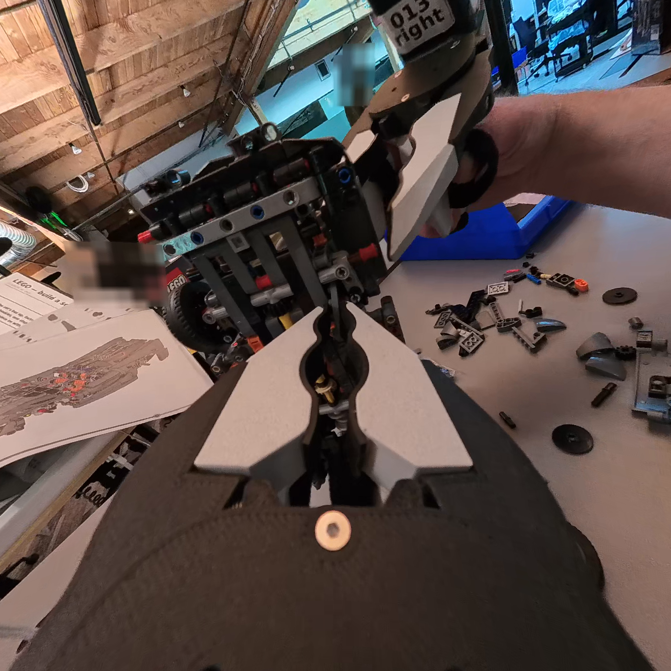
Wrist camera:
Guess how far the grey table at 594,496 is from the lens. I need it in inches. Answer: 7.3 inches
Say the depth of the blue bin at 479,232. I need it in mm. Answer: 416 millimeters
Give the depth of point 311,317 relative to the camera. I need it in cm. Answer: 11.9 centimeters
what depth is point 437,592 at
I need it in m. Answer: 0.042 meters
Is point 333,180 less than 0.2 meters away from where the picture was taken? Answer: yes
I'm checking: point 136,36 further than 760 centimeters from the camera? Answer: no
